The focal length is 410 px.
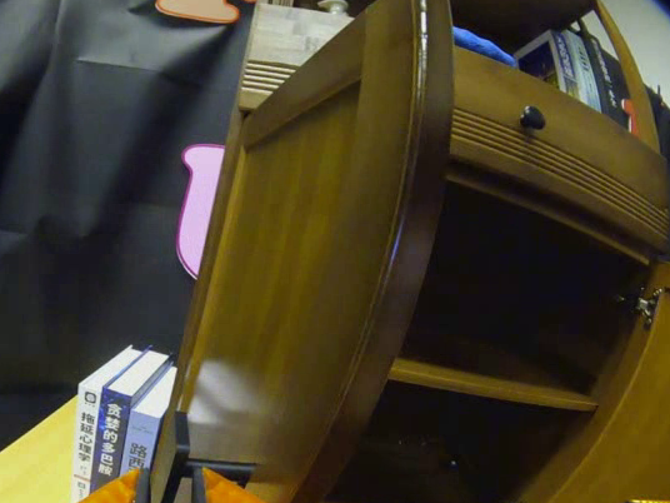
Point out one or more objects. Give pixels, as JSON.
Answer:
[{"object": "thin dark handle", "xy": [181, 441]}]

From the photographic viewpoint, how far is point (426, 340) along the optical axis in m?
0.563

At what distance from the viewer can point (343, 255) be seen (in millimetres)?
144

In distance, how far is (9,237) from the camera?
472 millimetres

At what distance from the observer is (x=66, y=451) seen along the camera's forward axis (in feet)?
1.541

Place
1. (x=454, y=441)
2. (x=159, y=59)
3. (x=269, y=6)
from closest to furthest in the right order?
(x=269, y=6)
(x=159, y=59)
(x=454, y=441)

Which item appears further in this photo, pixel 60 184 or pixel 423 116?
pixel 60 184

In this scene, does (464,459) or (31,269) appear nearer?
(31,269)

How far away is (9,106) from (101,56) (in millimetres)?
219

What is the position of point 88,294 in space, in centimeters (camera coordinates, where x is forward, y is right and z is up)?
(61.5, -43.9, -8.6)

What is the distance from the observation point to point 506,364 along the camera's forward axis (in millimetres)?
535

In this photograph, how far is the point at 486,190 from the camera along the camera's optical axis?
0.375 m

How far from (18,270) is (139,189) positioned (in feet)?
0.907

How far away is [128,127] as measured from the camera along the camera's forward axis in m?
0.607

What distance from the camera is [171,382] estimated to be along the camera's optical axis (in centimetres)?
44.2

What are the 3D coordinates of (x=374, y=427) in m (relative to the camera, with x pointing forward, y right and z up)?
(0.752, 0.107, -0.392)

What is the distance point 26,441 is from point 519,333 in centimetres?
90.9

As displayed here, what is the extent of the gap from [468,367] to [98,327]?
637mm
